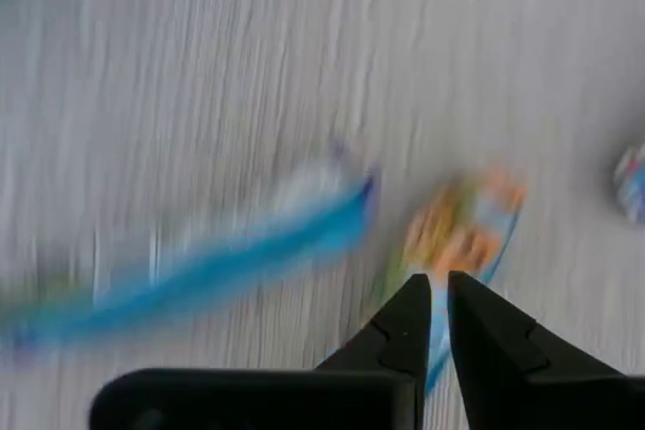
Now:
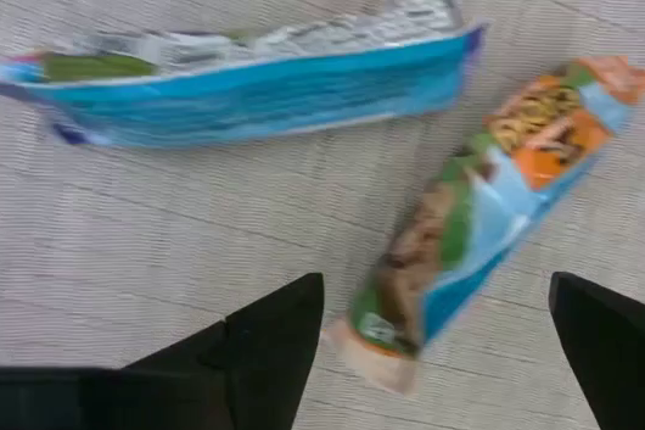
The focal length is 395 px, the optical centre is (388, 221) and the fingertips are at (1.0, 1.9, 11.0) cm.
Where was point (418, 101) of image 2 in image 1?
[331, 247]
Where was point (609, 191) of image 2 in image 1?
[525, 277]
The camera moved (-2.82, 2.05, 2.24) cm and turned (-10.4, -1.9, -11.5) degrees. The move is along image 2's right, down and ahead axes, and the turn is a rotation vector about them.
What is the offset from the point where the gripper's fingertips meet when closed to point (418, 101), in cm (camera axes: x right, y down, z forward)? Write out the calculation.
In image 1: (331, 247)
Lens distortion: small
Corrected for the turn = (331, 247) rotated by (10.4, 1.9, 11.5) degrees = (347, 165)
Parallax in x = 347 - 418 = -71 px
Pixels from centre = 347 - 388 = -41 px
Depth = (focal length × move right - pixels from centre × move ahead) / parallax = (395 × (-2.82) - (-41) × 2.24) / (-71) = (-1113.9 - (-91.84)) / (-71) = -1022.06 / (-71) = 14.4 cm
Right of the camera = (x - centre x) × depth / focal length = (418 - 388) × 14.4 / 395 = 1.1 cm
Down from the camera = (y - centre y) × depth / focal length = (101 - 221) × 14.4 / 395 = -4.4 cm
Offset = (right, down, depth) - fingertips = (1.1, -4.4, 14.4) - (1.0, 1.9, 11.0) = (0.1, -6.3, 3.4) cm
Is that point where the fingertips would close? no
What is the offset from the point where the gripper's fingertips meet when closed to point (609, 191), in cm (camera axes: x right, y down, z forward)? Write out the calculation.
In image 1: (525, 277)
Lens distortion: small
Corrected for the turn = (525, 277) rotated by (10.4, 1.9, 11.5) degrees = (531, 233)
Parallax in x = 531 - 609 = -78 px
Pixels from centre = 531 - 388 = 143 px
Depth = (focal length × move right - pixels from centre × move ahead) / parallax = (395 × (-2.82) - 143 × 2.24) / (-78) = (-1113.9 - 320.32) / (-78) = -1434.22 / (-78) = 18.4 cm
Right of the camera = (x - centre x) × depth / focal length = (609 - 388) × 18.4 / 395 = 10.3 cm
Down from the camera = (y - centre y) × depth / focal length = (191 - 221) × 18.4 / 395 = -1.4 cm
Offset = (right, down, depth) - fingertips = (10.3, -1.4, 18.4) - (1.0, 1.9, 11.0) = (9.3, -3.3, 7.4) cm
Is that point where the fingertips would close? no
